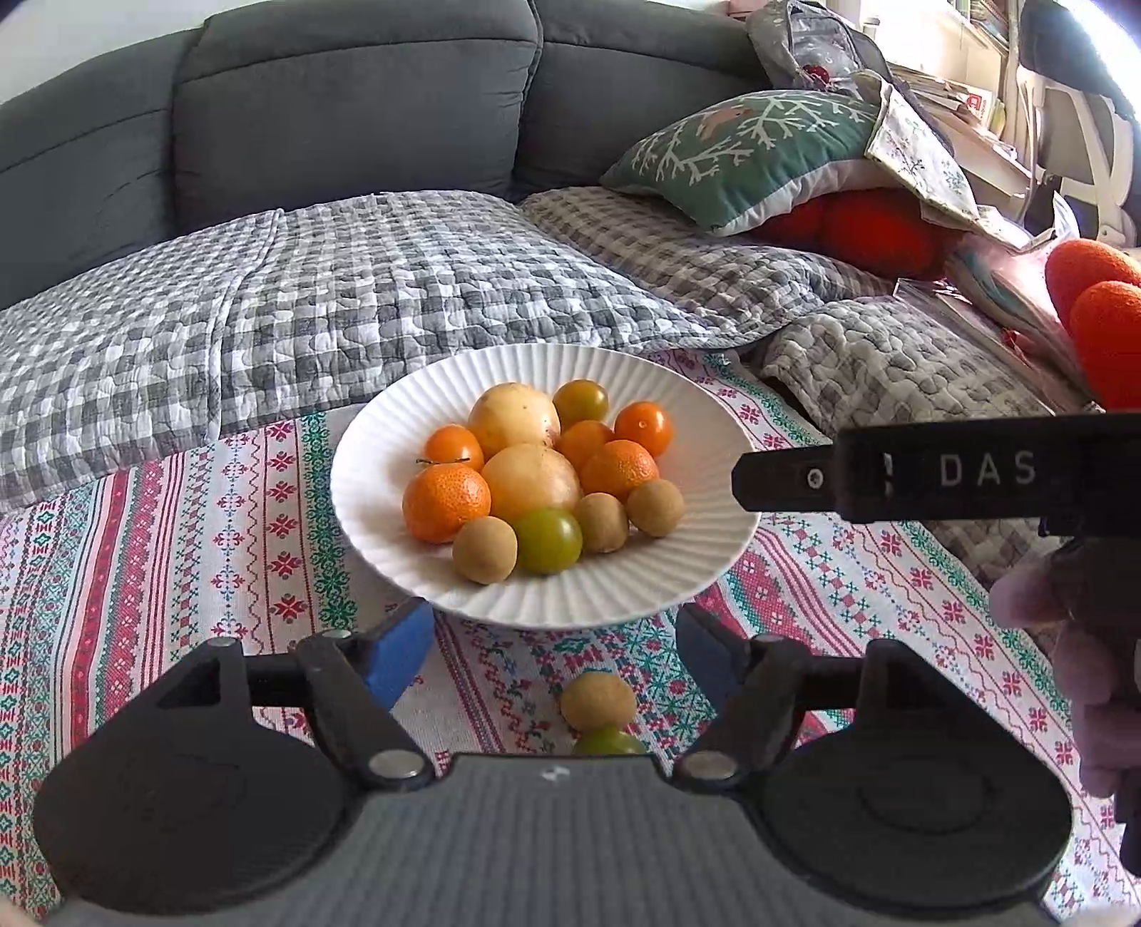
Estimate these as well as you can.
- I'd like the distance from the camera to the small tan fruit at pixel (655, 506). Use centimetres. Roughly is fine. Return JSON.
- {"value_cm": 23}
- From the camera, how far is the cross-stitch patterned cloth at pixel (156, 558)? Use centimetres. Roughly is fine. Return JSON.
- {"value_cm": 23}
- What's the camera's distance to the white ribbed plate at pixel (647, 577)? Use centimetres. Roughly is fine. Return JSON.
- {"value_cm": 21}
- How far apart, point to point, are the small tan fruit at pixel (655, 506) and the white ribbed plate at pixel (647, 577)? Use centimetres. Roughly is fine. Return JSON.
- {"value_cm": 3}
